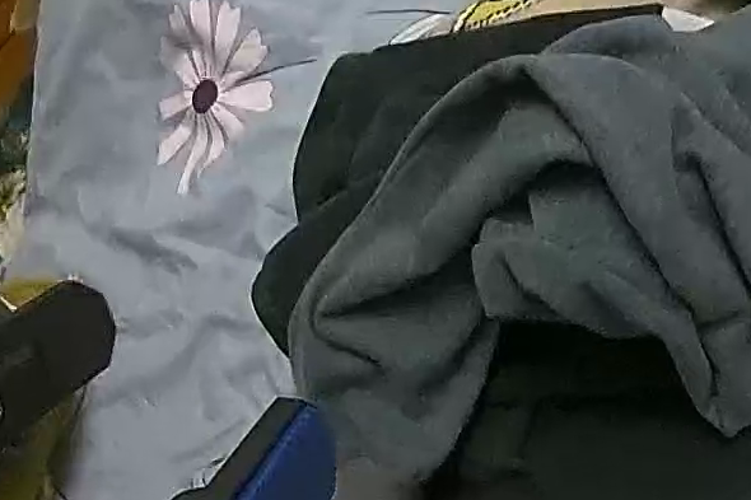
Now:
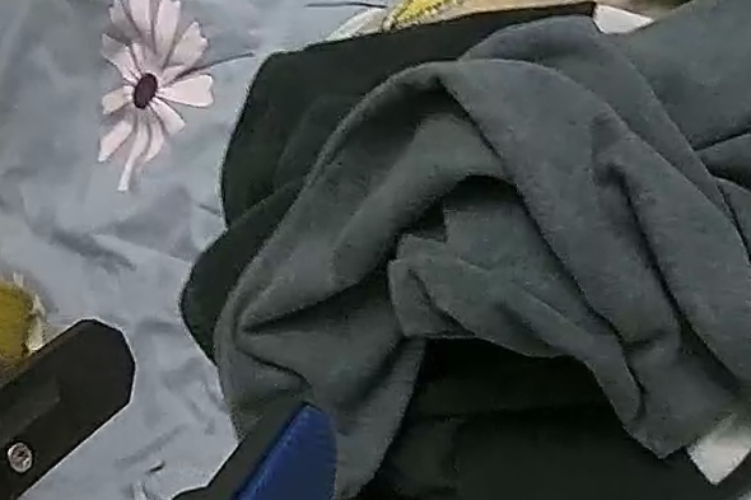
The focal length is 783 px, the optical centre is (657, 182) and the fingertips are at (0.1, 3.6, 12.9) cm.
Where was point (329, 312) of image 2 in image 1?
[408, 298]
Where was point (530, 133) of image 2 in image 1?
[613, 120]
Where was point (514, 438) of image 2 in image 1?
[588, 420]
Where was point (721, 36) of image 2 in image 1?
out of view
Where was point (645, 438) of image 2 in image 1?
[715, 417]
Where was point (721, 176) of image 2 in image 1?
out of view
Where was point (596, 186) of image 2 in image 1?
[675, 171]
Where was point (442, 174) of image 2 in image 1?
[527, 161]
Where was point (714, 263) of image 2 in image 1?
out of view
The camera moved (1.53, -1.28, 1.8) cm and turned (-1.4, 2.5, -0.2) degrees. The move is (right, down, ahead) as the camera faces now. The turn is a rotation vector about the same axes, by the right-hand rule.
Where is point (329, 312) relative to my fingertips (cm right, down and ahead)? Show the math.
Same point in image 1: (408, 298)
Lens distortion: too large to triangulate
Depth by eye: about 33.4 cm
Right of the camera: about -15.1 cm
Down from the camera: about 5.9 cm
Offset = (right, down, depth) - fingertips = (-15.1, 5.9, 33.4) - (0.1, 3.6, 12.9) = (-15.2, 2.3, 20.5) cm
Between the fingers? no
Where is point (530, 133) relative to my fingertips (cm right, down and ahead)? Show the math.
Same point in image 1: (613, 120)
Lens distortion: small
Without the rotation = (613, 120) rotated by (1.4, -2.5, 0.2) degrees = (579, 100)
Disparity in x = 579 - 530 = 49 px
Pixels from centre = 579 - 657 = -78 px
Depth = (focal length * move right - pixels from centre * move ahead) / disparity = (783 * 1.53 - (-78) * 1.8) / 49 = (1197.99 - (-140.4)) / 49 = 1338.39 / 49 = 27.3 cm
Right of the camera = (x - centre x) * depth / focal length = (530 - 657) * 27.3 / 783 = -4.4 cm
Down from the camera = (y - centre y) * depth / focal length = (133 - 182) * 27.3 / 783 = -1.7 cm
Offset = (right, down, depth) - fingertips = (-4.4, -1.7, 27.3) - (0.1, 3.6, 12.9) = (-4.5, -5.3, 14.4) cm
Between the fingers? no
